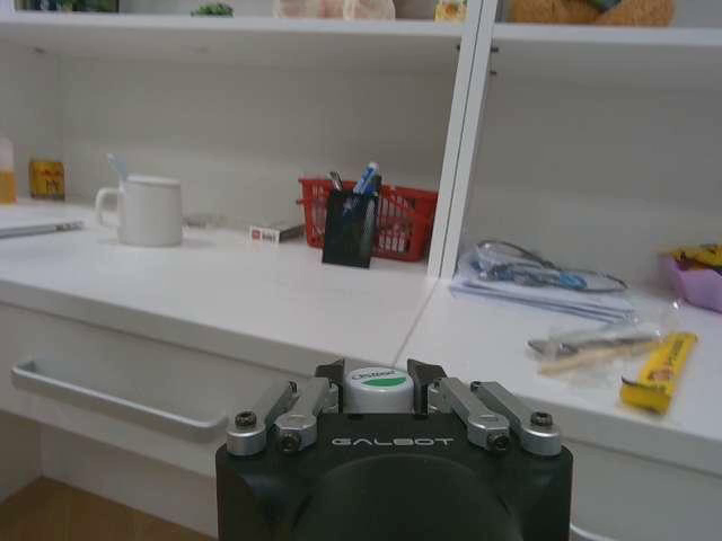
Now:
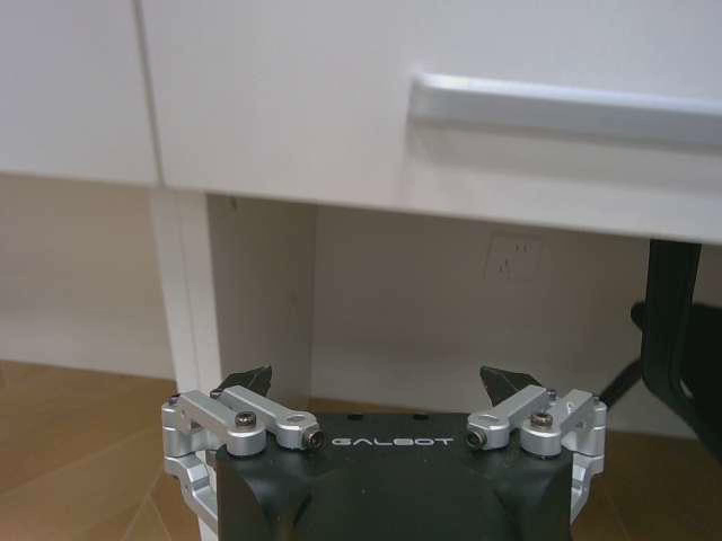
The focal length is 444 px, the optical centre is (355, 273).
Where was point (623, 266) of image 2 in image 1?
out of view
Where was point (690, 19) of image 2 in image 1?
out of view
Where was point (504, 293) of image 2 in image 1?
out of view
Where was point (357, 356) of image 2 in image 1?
out of view
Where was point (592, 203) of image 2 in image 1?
out of view
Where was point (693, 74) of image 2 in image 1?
out of view
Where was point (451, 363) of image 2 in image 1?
out of view
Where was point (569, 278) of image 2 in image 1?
out of view
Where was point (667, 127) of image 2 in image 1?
out of view
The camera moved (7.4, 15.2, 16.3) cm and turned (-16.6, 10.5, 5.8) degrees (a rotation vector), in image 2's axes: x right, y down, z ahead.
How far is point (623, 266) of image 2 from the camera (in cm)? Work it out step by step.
In image 1: out of view, so can't triangulate
Estimated depth ~ 75.6 cm
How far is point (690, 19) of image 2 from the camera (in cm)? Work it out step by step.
In image 1: out of view, so can't triangulate
Estimated depth ~ 20.4 cm
